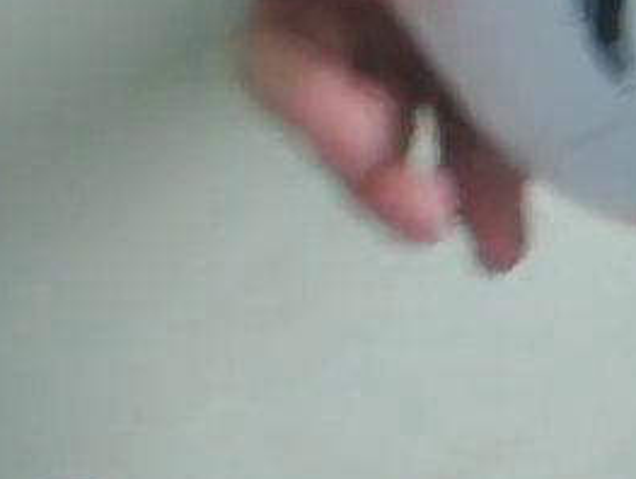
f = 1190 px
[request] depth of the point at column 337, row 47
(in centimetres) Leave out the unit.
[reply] 19.7
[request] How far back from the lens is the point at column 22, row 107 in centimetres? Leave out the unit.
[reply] 31.3
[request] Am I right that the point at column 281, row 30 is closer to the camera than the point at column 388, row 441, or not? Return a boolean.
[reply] True
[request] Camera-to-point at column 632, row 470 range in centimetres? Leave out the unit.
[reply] 39.6
